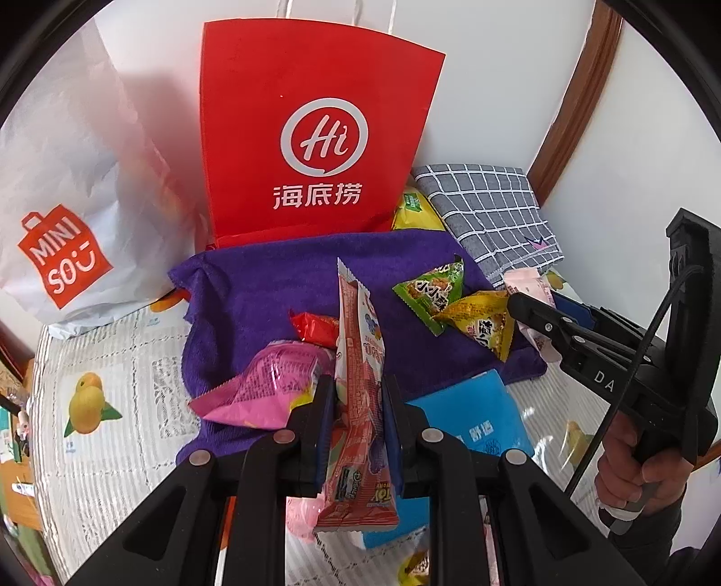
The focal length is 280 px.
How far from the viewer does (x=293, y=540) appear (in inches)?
5.96

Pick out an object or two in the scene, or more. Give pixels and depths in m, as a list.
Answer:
- yellow triangular packet (485, 325): 0.245 m
- pink packet (262, 392): 0.170 m
- small red packet (316, 327): 0.222 m
- green triangular packet (431, 289): 0.297 m
- blue box (473, 419): 0.179 m
- red paper bag (316, 135): 0.216 m

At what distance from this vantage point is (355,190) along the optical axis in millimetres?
285

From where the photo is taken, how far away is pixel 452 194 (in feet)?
1.303

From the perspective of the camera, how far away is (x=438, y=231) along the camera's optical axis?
372 millimetres

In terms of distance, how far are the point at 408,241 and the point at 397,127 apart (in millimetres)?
158

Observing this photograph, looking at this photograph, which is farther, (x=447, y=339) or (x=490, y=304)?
(x=447, y=339)

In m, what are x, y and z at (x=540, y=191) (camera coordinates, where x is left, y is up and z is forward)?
(-0.469, 0.306, 0.537)

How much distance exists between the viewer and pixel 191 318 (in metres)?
0.211

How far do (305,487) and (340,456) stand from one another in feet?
0.102

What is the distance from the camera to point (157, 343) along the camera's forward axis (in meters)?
0.226

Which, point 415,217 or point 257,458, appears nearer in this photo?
point 257,458

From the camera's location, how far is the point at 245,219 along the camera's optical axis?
26.3 cm

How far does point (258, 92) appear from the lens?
16.1cm

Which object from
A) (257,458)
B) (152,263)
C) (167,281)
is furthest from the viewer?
(167,281)

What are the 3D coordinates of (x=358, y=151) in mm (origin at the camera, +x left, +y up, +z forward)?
(-4, 162, 246)

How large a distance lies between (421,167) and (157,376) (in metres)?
0.451

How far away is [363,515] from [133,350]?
0.867 ft
